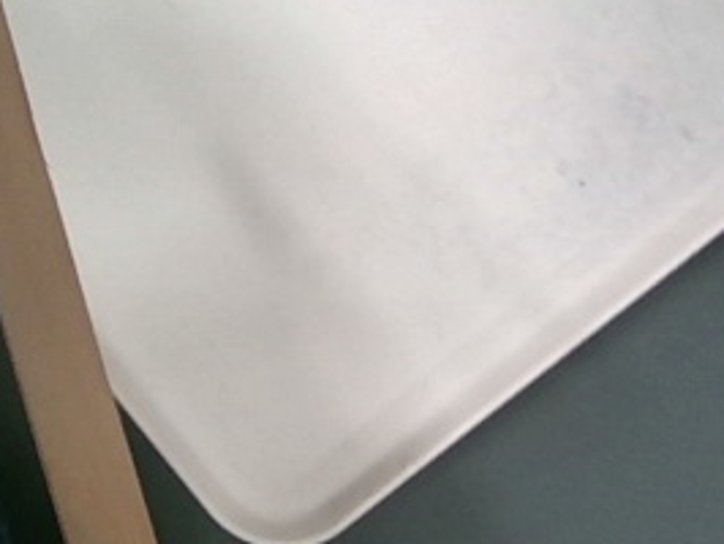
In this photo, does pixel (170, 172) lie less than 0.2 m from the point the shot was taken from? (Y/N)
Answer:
N
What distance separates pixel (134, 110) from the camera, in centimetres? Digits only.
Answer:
39.2
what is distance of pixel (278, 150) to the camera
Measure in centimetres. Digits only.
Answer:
38.3
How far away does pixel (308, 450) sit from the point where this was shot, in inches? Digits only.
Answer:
15.4
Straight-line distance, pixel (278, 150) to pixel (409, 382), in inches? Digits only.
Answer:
3.8
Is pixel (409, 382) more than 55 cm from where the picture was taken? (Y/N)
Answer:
N
